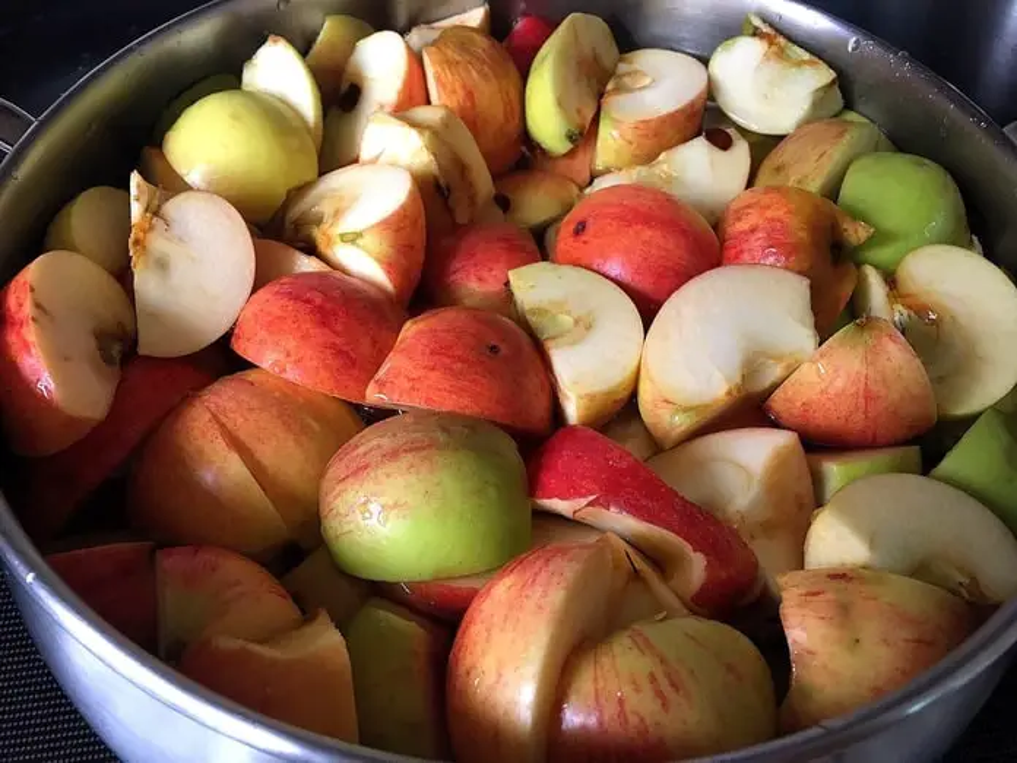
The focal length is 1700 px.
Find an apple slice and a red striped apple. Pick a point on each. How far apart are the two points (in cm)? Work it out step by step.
Apple slice: at (722, 347), depth ≈ 55.5 cm
Red striped apple: at (466, 370), depth ≈ 53.3 cm
Difference in the image plane ≈ 8.3 cm
Depth difference = 55.5 - 53.3 = 2.2 cm
Total distance = √(difference in the image plane² + depth difference²) = √(8.3² + 2.2²) = 8.6 cm
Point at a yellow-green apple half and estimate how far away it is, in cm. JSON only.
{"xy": [240, 465], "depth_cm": 52.2}
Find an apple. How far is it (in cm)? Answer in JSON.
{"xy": [861, 638], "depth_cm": 47.4}
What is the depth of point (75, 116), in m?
0.592
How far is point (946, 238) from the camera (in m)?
0.601
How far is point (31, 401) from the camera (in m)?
0.516
